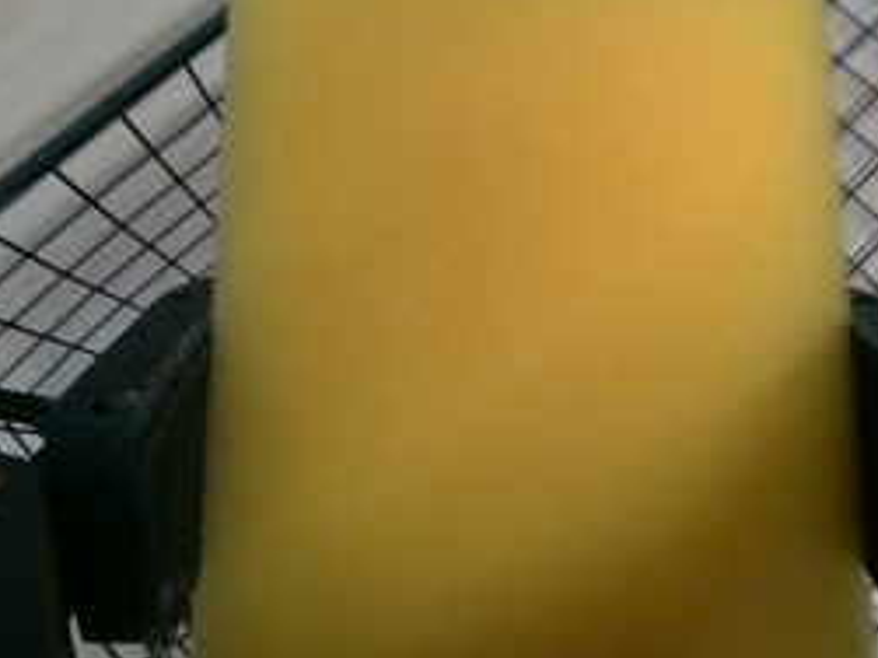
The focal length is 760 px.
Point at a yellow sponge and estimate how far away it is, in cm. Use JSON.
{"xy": [529, 446], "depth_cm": 7.6}
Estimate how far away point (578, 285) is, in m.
0.079
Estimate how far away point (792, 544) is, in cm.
7.6
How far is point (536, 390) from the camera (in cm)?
7.7
